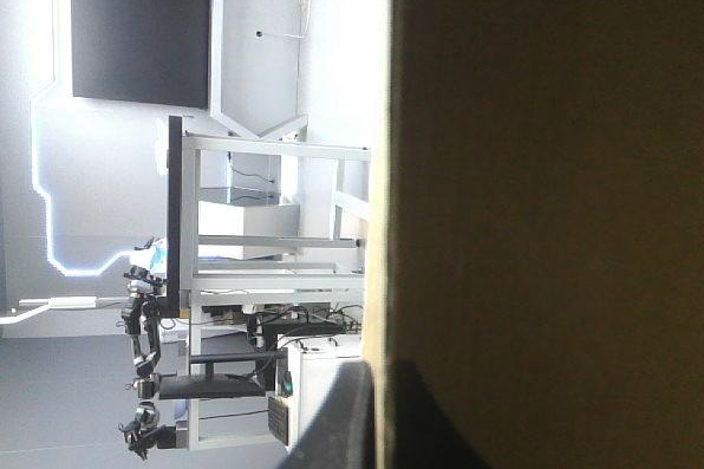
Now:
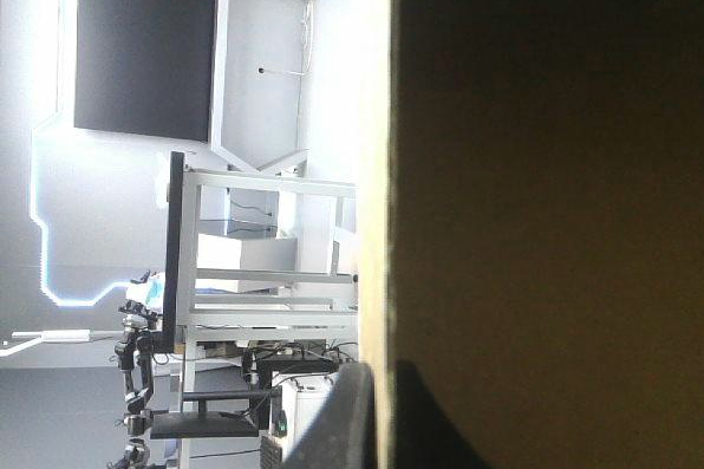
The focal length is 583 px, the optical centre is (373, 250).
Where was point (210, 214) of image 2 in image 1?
[212, 180]
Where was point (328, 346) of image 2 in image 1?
[333, 310]
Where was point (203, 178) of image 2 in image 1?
[202, 143]
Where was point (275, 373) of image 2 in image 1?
[280, 336]
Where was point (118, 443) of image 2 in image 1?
[129, 406]
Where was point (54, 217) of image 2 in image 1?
[57, 188]
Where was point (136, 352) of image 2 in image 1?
[142, 317]
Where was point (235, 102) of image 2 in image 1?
[234, 67]
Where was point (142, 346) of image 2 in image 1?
[148, 311]
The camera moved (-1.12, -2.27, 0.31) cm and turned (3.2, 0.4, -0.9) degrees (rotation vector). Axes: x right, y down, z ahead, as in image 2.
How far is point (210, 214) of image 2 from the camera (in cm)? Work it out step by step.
Match in image 1: (212, 180)
Lens distortion: small
Without the rotation = (212, 180) rotated by (-3.2, -0.4, 0.9) degrees = (209, 210)
Disparity in y = 210 - 214 = -4 px, too small to triangulate
Estimated depth ≈ 551.7 cm
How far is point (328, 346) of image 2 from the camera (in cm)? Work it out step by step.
Match in image 1: (333, 310)
Lens distortion: small
Without the rotation = (333, 310) rotated by (-3.2, -0.4, 0.9) degrees = (327, 342)
Disparity in y = 342 - 346 = -4 px, too small to triangulate
Estimated depth ≈ 301.7 cm
